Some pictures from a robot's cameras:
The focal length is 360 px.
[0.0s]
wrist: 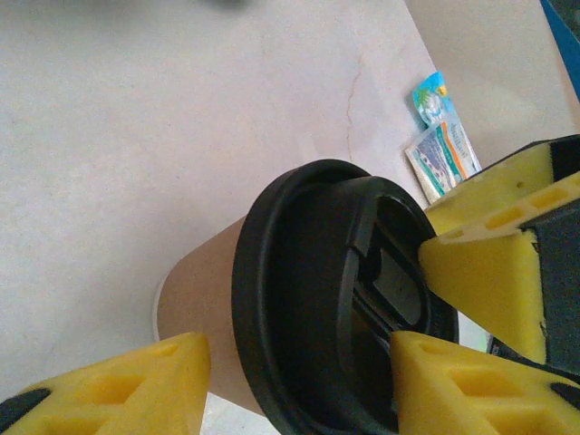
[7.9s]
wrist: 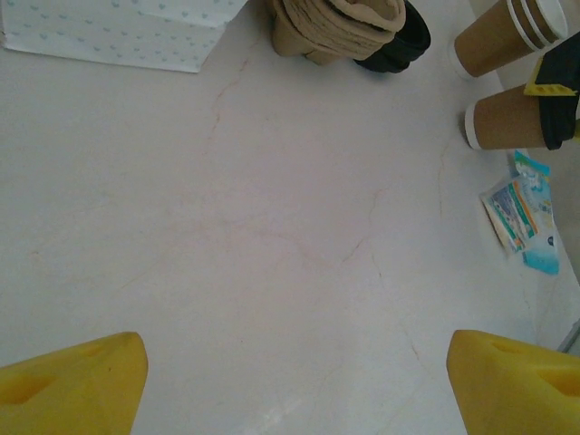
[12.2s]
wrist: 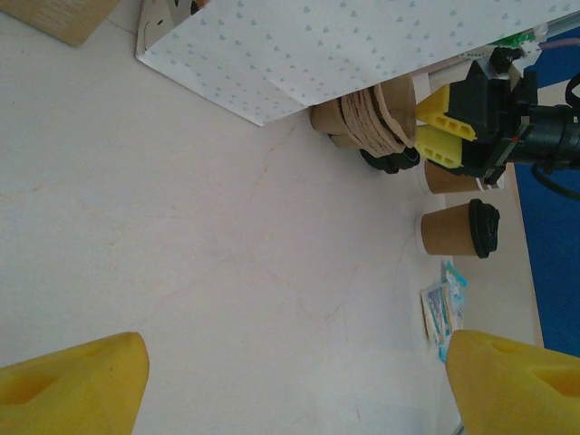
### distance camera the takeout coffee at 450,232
52.0 centimeters

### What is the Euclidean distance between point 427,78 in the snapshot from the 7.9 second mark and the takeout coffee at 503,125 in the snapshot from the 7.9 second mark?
10.9 centimeters

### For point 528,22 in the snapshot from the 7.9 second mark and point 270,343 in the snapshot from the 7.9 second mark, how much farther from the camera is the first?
18.4 centimeters

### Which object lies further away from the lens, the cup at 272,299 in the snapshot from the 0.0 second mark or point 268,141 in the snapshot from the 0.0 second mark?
Point 268,141 in the snapshot from the 0.0 second mark

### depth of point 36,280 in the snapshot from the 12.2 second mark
16.0 centimeters

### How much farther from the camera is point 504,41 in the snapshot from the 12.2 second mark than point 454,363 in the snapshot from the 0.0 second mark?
32.8 centimeters

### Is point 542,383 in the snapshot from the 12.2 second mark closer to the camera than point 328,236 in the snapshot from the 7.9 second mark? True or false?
True

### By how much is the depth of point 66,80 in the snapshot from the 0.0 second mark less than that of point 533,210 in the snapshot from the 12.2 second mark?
54.3 centimeters

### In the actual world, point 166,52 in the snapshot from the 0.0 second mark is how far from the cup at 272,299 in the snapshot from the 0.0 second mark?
16.5 centimeters

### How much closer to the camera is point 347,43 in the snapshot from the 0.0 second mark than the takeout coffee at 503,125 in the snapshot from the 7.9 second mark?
8.5 centimeters

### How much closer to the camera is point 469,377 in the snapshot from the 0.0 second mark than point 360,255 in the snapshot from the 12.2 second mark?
33.5 centimeters

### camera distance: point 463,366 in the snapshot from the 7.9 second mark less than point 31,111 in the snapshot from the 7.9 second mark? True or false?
True

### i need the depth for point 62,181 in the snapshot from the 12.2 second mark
17.4 centimeters

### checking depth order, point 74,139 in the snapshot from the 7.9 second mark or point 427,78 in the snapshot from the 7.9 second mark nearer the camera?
Point 74,139 in the snapshot from the 7.9 second mark

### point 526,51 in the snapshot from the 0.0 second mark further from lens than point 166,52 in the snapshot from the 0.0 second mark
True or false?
True

